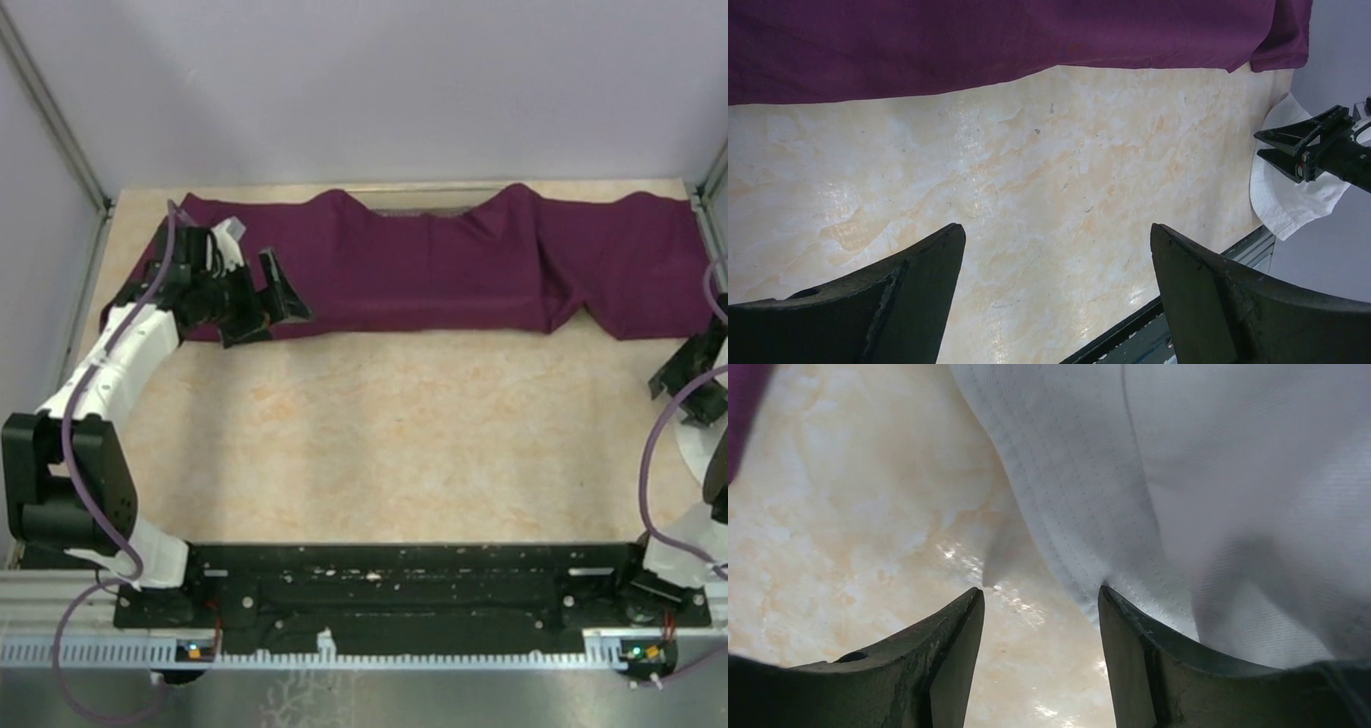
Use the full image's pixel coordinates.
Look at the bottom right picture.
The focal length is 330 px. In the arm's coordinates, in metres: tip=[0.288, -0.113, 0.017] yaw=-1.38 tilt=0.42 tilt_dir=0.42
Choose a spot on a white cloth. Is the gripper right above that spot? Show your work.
White cloth: at (1198, 478)
Where the gripper would land: (1041, 590)
Offset right in the image ≈ 0.057 m
Offset up in the image ≈ 0.056 m
Image right, in the arm's axes = (cos(yaw), sin(yaw)) = (cos(-1.38), sin(-1.38)) = (0.190, -0.982)
Image up, in the arm's axes = (-sin(yaw), cos(yaw)) = (0.982, 0.190)
Move = offset right × image right + offset up × image up = 0.057 × (0.190, -0.982) + 0.056 × (0.982, 0.190) = (0.066, -0.045) m
New position = tip + move = (0.288, -0.113) + (0.066, -0.045) = (0.354, -0.158) m
Distance to move = √(0.066² + (-0.045)²) = 0.080 m
Lined up (within 0.02 m)? 0.080 ≥ 0.02, so no
